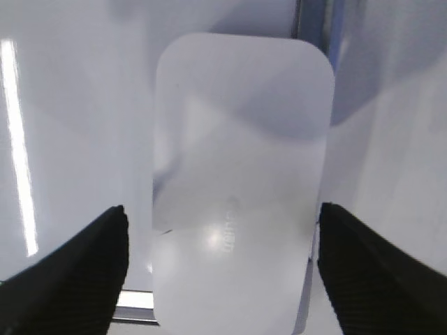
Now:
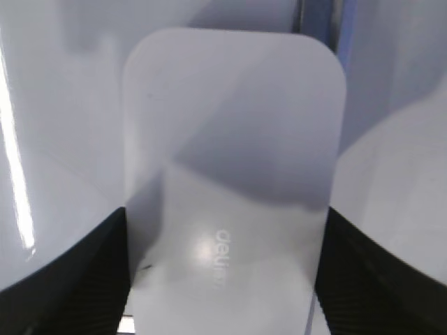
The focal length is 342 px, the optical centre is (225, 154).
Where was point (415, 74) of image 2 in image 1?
[398, 77]
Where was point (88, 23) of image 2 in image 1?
[123, 33]
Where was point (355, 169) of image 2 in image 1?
[348, 161]
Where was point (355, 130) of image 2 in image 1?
[347, 125]
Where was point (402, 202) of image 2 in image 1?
[391, 191]
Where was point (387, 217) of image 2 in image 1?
[378, 205]
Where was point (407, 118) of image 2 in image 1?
[393, 116]
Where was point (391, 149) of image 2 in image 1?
[380, 142]
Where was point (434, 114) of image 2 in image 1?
[416, 112]
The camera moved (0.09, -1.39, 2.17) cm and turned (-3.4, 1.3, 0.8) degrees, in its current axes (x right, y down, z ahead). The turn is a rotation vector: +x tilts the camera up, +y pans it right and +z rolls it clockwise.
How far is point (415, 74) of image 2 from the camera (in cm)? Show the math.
Same point in image 1: (398, 77)
Lens distortion: small
Corrected for the turn = (398, 77) rotated by (3.4, -1.3, -0.8) degrees = (390, 54)
Shift in x = 390 − 415 = -25 px
Pixels from centre = 390 − 225 = 165 px
Depth = (focal length × move right − pixels from centre × move ahead) / shift = (342 × 0.09 − 165 × 2.17) / (-25) = (30.78 − 358.05) / (-25) = -327.27 / (-25) = 13.1 cm
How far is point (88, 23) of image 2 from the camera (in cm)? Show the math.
Same point in image 1: (123, 33)
Lens distortion: small
Corrected for the turn = (123, 33) rotated by (3.4, -1.3, -0.8) degrees = (110, 10)
Shift in x = 110 − 88 = 22 px
Pixels from centre = 110 − 225 = -115 px
Depth = (focal length × move right − pixels from centre × move ahead) / shift = (342 × 0.09 − (-115) × 2.17) / 22 = (30.78 − (-249.55)) / 22 = 280.33 / 22 = 12.7 cm
